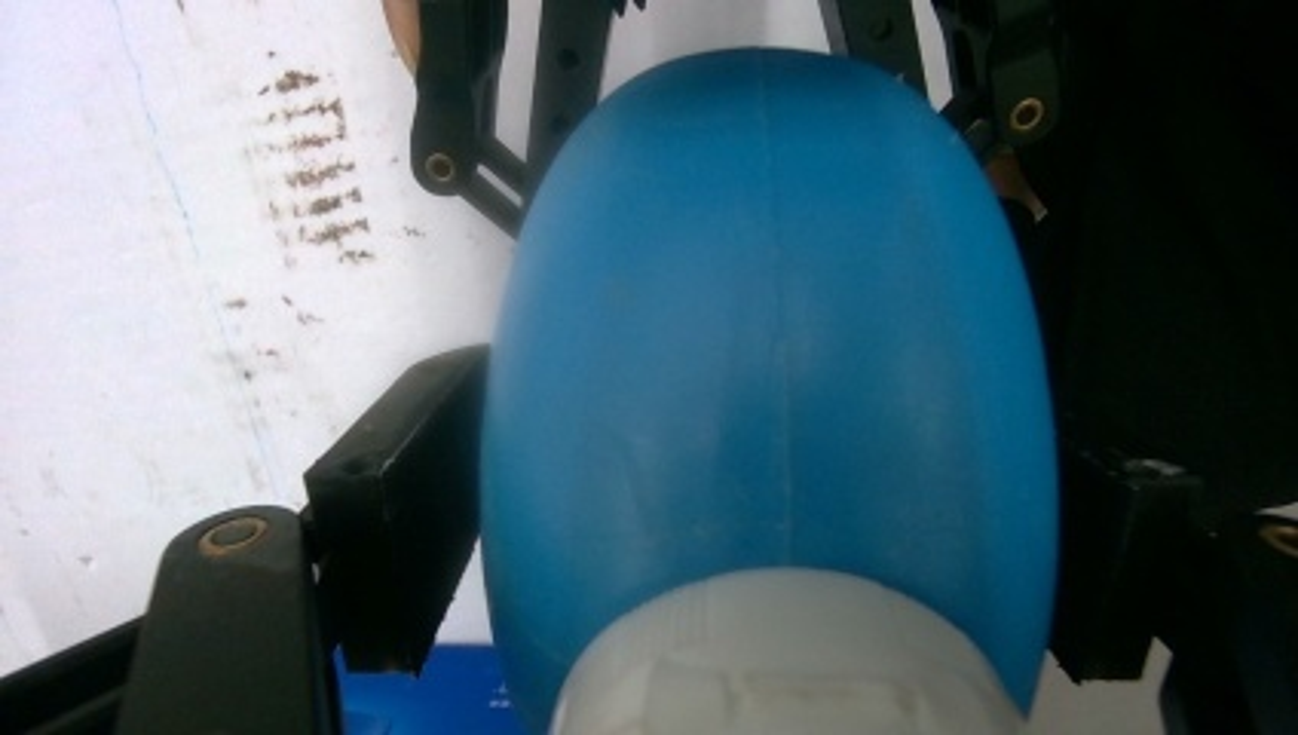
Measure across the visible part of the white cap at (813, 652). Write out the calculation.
Real span ~ 3.4 cm
Opposite edges: (586, 652), (978, 652)
Span in pixels = 978 - 586 = 392 px
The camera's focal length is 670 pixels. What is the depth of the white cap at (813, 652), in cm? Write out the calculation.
Depth = focal length * real span / span in pixels = 670 * 3.4 / 392 = 5.8 cm
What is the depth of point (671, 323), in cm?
6.5
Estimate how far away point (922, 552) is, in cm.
6.3
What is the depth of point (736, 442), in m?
0.063
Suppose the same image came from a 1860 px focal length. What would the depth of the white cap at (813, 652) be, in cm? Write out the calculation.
Depth = focal length * real span / span in pixels = 1860 * 3.4 / 392 = 16.1 cm
